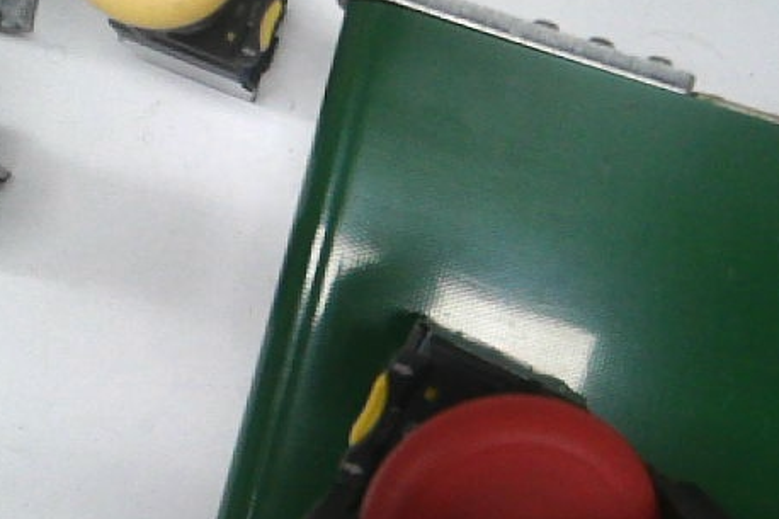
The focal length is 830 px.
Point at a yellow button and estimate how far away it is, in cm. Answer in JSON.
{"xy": [375, 407], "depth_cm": 14.1}
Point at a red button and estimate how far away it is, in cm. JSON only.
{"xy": [511, 518], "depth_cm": 10.6}
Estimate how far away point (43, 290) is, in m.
0.24
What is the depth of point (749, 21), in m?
0.26
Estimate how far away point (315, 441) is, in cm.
18.3
